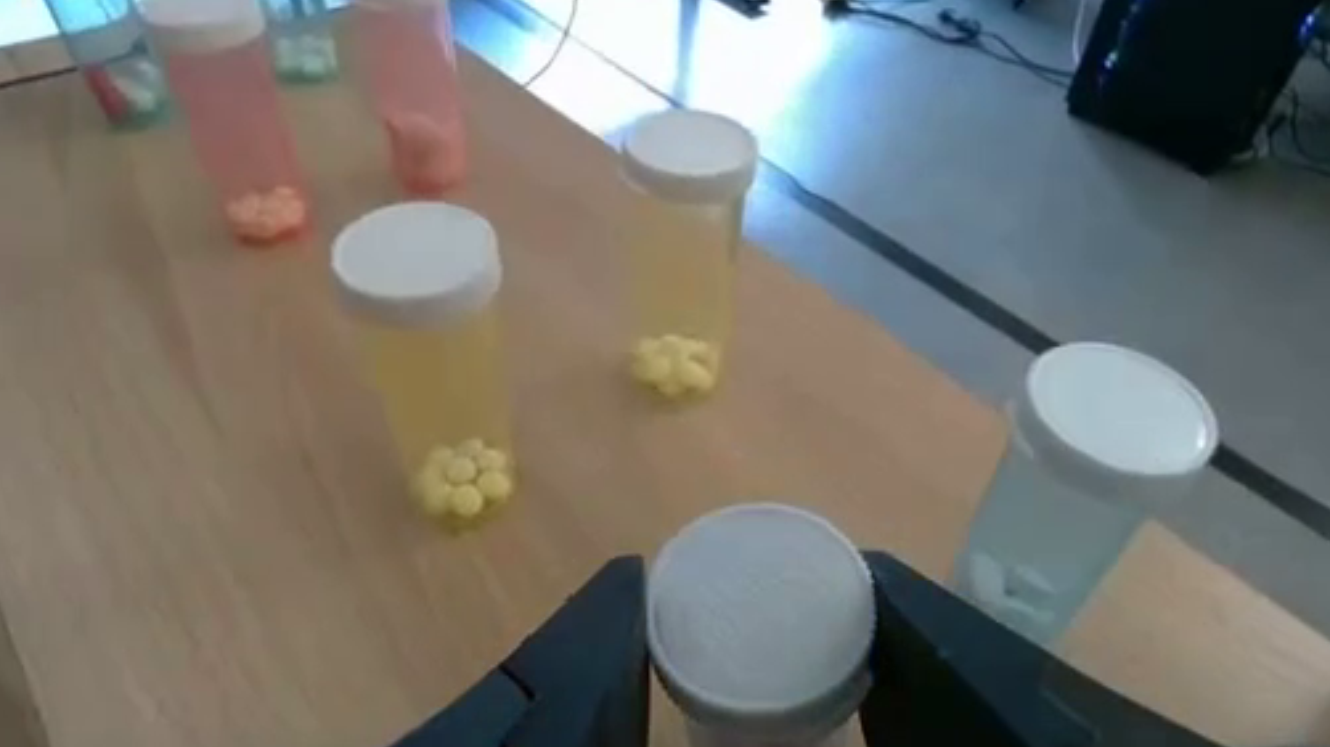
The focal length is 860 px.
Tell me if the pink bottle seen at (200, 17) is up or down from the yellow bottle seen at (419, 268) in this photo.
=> up
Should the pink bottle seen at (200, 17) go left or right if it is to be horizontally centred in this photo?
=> right
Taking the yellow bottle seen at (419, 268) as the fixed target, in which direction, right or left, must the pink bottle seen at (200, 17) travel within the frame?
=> right
